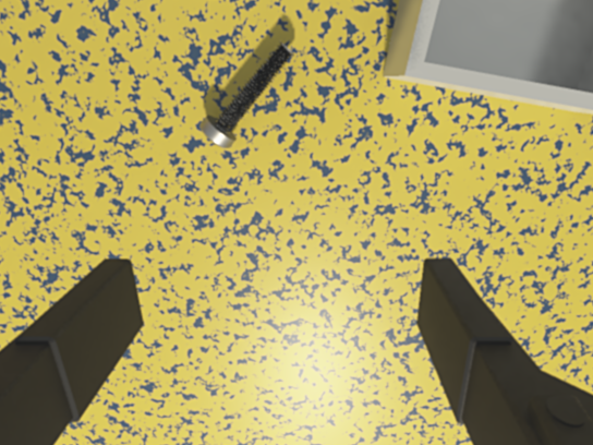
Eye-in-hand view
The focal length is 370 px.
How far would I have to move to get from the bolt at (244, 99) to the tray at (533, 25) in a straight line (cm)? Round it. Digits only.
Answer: 15
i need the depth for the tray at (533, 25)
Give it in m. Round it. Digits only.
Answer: 0.17
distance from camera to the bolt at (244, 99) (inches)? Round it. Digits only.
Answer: 7
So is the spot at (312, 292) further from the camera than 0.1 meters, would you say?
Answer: yes
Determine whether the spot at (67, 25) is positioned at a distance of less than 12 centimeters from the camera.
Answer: no
